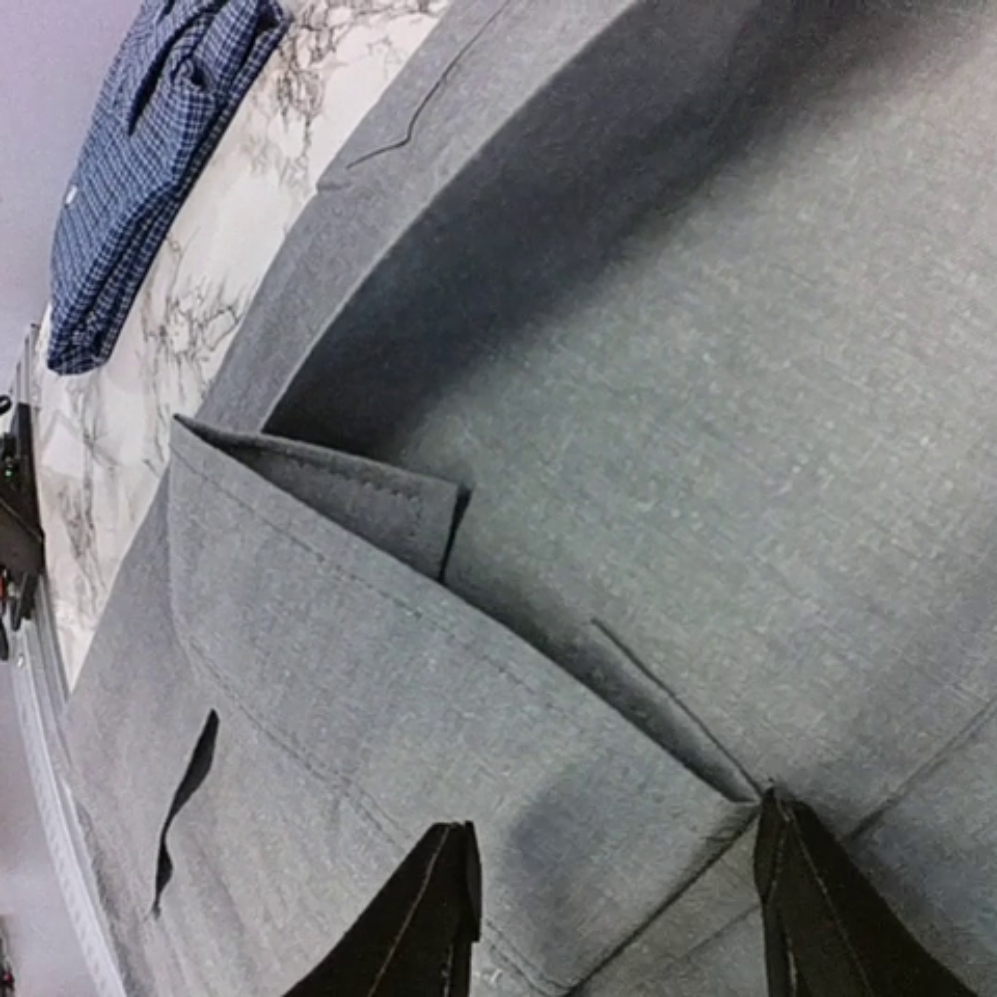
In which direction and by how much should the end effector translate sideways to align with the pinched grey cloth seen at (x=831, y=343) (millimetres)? Looks like 32 mm right.
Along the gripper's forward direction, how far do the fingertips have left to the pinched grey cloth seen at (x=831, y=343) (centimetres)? Approx. 3.8 cm.
